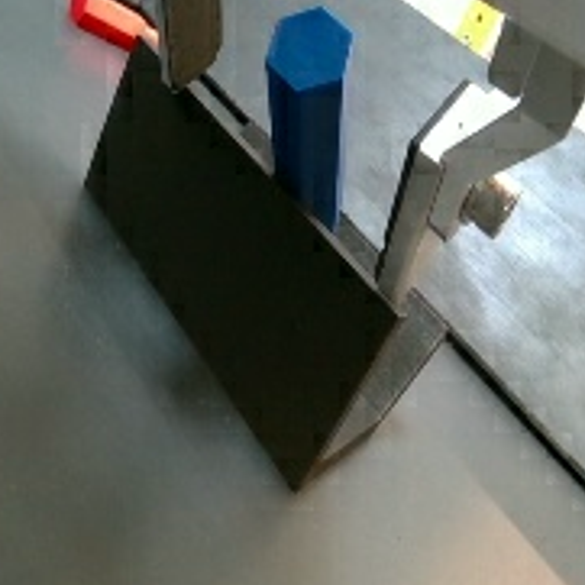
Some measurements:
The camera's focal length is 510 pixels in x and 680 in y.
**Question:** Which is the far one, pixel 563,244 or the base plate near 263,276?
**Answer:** pixel 563,244

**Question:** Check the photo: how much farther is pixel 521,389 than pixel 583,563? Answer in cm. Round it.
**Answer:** 10cm

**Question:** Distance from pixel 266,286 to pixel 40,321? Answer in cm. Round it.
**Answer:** 6cm

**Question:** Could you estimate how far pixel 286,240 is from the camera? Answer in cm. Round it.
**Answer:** 15cm

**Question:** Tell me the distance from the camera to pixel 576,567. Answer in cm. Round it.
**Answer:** 23cm

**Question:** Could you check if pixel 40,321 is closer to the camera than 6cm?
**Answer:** no

